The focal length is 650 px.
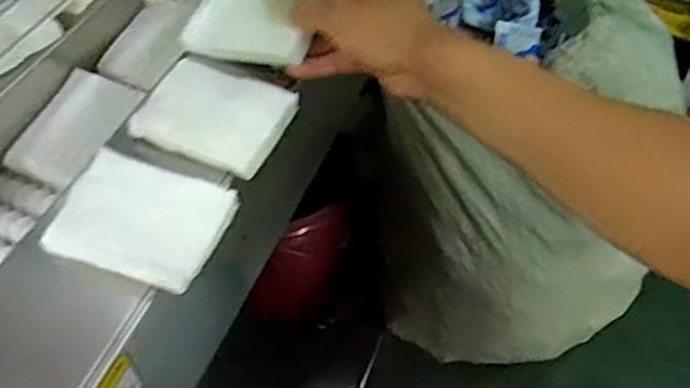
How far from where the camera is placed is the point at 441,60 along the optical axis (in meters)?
0.415

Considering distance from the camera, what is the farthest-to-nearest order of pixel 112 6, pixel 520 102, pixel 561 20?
pixel 561 20
pixel 112 6
pixel 520 102

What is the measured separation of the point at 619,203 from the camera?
15.67 inches

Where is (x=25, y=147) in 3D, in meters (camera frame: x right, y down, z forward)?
(-0.249, -0.036, 0.508)

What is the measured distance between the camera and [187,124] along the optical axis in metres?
0.465

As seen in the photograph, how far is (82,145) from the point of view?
0.524 m

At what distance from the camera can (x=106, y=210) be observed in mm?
415

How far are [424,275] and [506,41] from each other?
406 mm

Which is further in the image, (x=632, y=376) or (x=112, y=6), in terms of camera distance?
(x=632, y=376)

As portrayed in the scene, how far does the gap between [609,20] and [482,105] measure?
56.6 cm

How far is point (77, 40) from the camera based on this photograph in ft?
1.824

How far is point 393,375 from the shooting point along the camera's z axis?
1438mm

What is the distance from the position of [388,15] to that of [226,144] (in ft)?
0.461

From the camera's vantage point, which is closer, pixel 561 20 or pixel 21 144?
pixel 21 144

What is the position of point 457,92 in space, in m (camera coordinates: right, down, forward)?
(0.072, -0.065, 0.416)

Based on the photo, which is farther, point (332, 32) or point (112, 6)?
point (112, 6)

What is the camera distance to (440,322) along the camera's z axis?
108.9 cm

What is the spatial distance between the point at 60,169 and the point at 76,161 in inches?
0.51

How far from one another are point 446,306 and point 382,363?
43.0cm

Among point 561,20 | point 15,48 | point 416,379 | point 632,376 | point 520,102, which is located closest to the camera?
point 520,102

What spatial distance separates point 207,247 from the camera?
39.4 centimetres

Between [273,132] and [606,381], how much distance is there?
3.529 feet

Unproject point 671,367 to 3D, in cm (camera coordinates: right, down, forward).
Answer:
(59.9, 31.8, 119.4)
